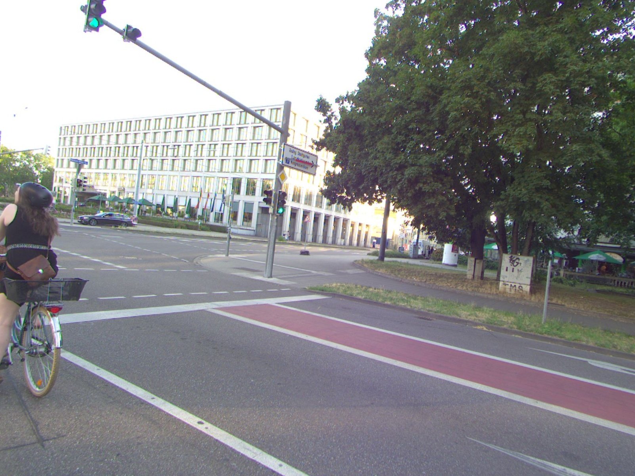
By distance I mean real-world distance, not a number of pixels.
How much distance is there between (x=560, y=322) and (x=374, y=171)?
8.70 meters

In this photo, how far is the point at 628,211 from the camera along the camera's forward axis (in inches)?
616

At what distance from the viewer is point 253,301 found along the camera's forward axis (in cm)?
936

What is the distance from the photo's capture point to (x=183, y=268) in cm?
1500

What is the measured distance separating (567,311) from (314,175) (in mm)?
10430

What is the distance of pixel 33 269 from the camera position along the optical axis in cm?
327

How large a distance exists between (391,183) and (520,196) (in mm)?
4533

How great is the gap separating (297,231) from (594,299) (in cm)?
6209

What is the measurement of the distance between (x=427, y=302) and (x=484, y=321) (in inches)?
101

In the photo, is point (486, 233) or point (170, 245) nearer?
point (486, 233)

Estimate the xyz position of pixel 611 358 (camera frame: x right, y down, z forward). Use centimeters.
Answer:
(606, 238, 771)

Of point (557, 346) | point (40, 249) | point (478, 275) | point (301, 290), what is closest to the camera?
point (40, 249)

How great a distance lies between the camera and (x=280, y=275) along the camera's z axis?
15.9 meters

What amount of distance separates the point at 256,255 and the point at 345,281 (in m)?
9.75

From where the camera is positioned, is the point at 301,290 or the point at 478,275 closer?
the point at 301,290

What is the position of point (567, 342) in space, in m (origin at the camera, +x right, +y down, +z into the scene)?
(5.64, 2.27, 8.49)

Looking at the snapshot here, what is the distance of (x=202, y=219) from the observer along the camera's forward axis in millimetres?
75612

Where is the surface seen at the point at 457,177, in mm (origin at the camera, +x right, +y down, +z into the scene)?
(6319, -2629, 17515)

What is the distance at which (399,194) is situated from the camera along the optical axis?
1468 cm

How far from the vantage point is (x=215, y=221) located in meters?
77.7

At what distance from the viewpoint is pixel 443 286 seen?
16.4 m

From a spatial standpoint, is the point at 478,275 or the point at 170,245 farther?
the point at 170,245

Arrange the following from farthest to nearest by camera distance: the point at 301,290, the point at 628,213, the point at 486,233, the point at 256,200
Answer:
1. the point at 256,200
2. the point at 486,233
3. the point at 628,213
4. the point at 301,290
